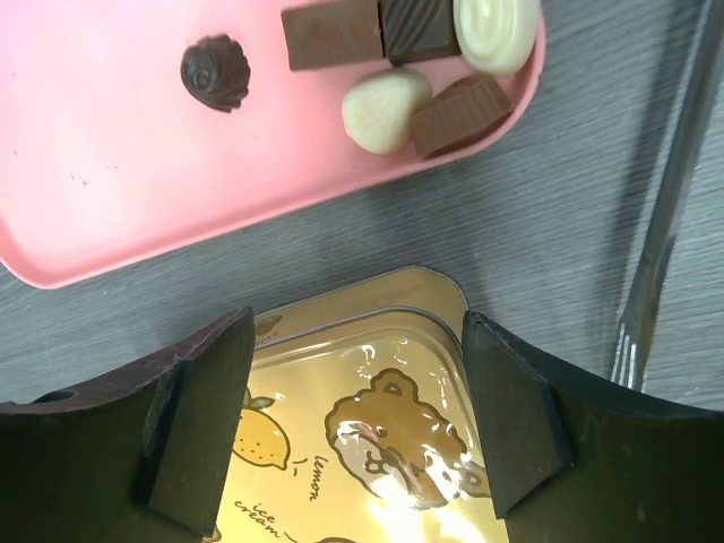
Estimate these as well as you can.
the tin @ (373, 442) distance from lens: 6 inches
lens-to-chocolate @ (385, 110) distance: 6 inches
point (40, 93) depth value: 9 inches
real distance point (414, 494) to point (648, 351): 4 inches
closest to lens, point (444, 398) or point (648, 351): point (444, 398)
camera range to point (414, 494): 6 inches
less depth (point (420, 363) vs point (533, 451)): point (533, 451)
